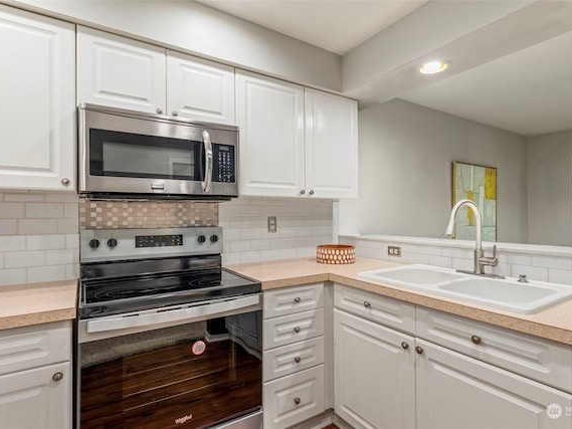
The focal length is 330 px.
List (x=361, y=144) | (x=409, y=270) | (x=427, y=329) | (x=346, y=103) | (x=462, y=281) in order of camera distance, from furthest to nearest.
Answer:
(x=361, y=144), (x=346, y=103), (x=409, y=270), (x=462, y=281), (x=427, y=329)

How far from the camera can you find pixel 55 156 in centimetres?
146

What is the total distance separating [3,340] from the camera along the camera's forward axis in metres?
1.13

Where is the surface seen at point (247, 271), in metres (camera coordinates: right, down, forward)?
(-0.22, 0.33, 1.93)

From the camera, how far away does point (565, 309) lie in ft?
3.61

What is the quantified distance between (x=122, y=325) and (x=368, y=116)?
2434 mm

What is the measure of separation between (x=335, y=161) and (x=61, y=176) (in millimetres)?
1558

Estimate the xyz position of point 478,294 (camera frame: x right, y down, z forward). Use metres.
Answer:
(0.97, 0.41, 1.62)

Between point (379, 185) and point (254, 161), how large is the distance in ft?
4.69

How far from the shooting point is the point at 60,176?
147 cm

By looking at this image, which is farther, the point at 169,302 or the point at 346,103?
the point at 346,103

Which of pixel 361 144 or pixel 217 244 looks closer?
pixel 217 244

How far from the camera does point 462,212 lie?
141 inches

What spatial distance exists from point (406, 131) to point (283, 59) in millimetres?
1664

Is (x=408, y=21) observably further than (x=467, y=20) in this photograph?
Yes

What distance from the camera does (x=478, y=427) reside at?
114cm

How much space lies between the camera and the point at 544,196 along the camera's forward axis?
4643 millimetres

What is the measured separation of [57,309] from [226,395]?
808 mm

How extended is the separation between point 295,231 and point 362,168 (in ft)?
2.82

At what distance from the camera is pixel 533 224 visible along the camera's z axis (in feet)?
15.6

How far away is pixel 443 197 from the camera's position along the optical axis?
137 inches

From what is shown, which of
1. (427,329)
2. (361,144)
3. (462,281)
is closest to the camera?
(427,329)

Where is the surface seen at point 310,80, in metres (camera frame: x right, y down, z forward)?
(0.16, -0.86, 2.11)
